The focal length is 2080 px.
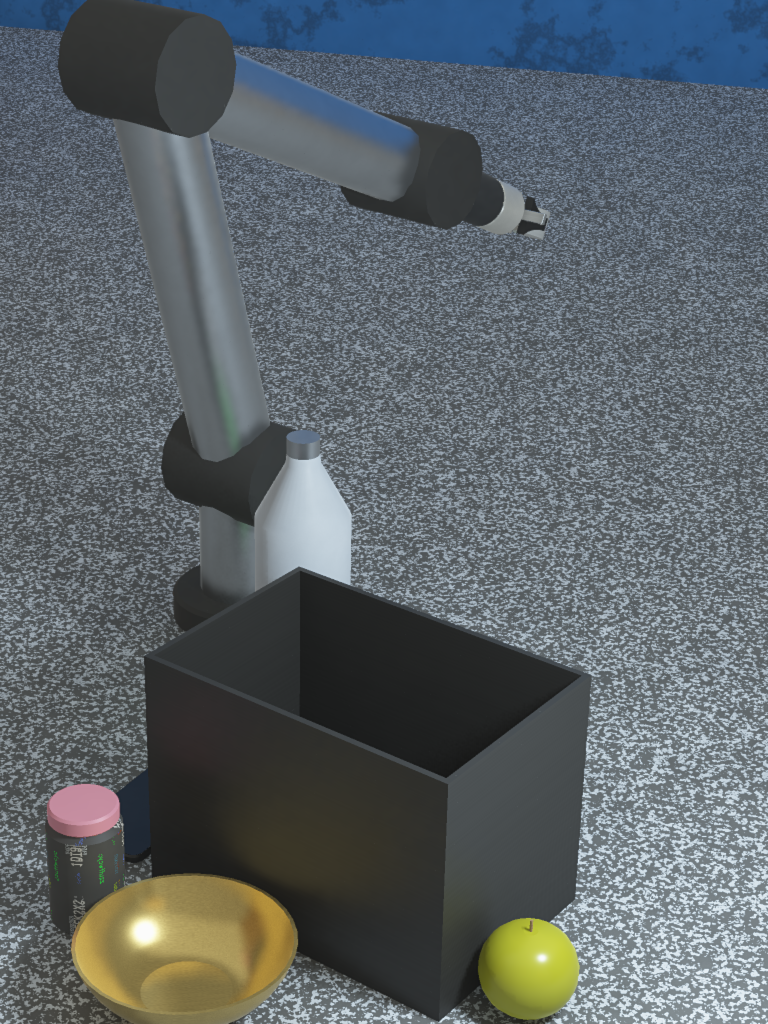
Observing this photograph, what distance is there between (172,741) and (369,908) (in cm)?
21.5

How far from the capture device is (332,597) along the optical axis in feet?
5.919

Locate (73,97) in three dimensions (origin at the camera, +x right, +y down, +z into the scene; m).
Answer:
(-0.276, -0.369, 1.849)

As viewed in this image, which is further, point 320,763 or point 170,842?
point 170,842

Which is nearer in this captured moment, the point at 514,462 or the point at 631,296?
the point at 514,462

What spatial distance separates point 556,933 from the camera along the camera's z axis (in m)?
1.610

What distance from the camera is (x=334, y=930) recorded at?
1.654m

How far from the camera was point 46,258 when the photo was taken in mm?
3198

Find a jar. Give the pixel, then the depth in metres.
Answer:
[82,851], 1.659 metres

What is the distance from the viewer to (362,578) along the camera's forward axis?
2.275m

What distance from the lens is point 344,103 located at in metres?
2.073

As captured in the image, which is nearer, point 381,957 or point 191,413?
point 381,957

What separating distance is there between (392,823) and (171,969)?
23.7 centimetres

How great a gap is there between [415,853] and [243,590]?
24.41 inches

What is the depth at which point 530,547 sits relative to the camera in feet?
7.711

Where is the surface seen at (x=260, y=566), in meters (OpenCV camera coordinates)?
(-0.112, 0.049, 1.883)

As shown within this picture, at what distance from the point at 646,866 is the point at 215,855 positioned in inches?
14.94

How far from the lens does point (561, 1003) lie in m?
1.599
